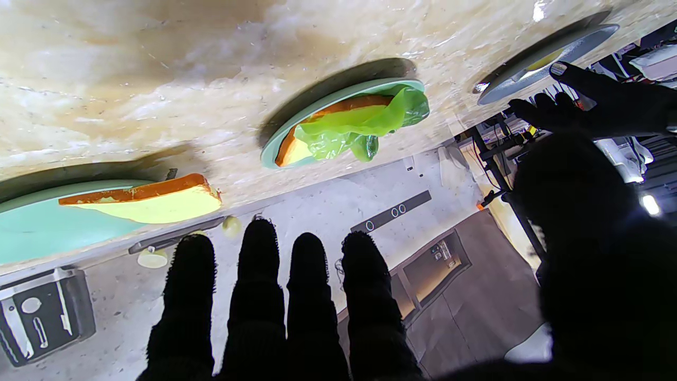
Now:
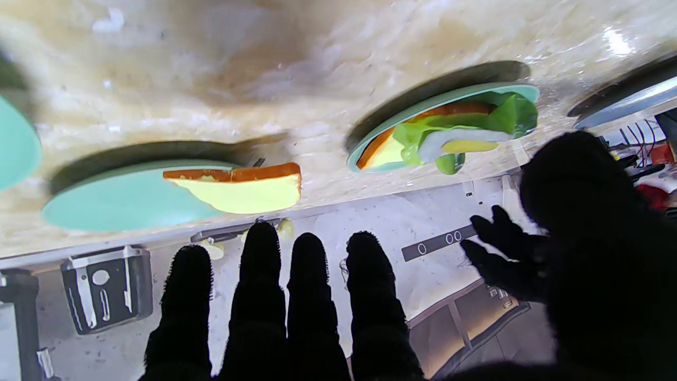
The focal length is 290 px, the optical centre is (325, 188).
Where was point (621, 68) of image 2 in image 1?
[502, 51]
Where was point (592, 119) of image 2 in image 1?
[494, 94]
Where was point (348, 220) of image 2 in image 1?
[295, 208]
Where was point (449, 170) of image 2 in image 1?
[365, 157]
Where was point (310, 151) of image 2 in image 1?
[224, 155]
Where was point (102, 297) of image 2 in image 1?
[36, 325]
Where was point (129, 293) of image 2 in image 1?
[66, 316]
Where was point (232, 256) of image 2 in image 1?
hidden
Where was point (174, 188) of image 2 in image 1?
[79, 211]
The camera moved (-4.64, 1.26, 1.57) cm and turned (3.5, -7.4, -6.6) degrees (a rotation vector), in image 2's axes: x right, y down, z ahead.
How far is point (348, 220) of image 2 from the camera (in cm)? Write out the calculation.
In image 1: (295, 208)
Lens distortion: small
Corrected for the turn = (295, 208) rotated by (-3.5, 7.4, 6.6) degrees = (329, 224)
Parallax in x = 329 - 348 = -19 px
Pixels from centre = 329 - 325 = 4 px
Depth = (focal length * move right - pixels from centre * move ahead) / parallax = (290 * (-4.64) - 4 * 1.57) / (-19) = (-1345.6 - 6.28) / (-19) = -1351.88 / (-19) = 71.2 cm
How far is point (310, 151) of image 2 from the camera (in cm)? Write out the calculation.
In image 1: (224, 155)
Lens distortion: small
Corrected for the turn = (224, 155) rotated by (-3.5, 7.4, 6.6) degrees = (268, 165)
Parallax in x = 268 - 310 = -42 px
Pixels from centre = 268 - 325 = -57 px
Depth = (focal length * move right - pixels from centre * move ahead) / parallax = (290 * (-4.64) - (-57) * 1.57) / (-42) = (-1345.6 - (-89.49)) / (-42) = -1256.11 / (-42) = 29.9 cm
